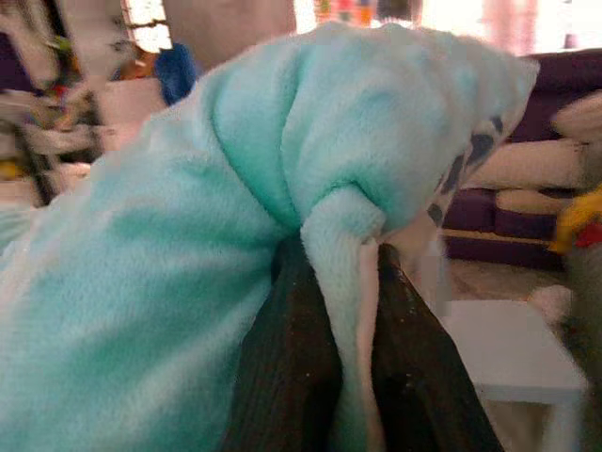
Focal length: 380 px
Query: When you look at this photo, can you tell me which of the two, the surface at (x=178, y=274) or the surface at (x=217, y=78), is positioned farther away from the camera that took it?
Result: The surface at (x=217, y=78)
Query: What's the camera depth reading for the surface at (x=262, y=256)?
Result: About 0.094 metres
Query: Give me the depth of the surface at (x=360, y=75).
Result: About 0.086 metres
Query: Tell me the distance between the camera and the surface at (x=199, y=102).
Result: About 0.103 metres
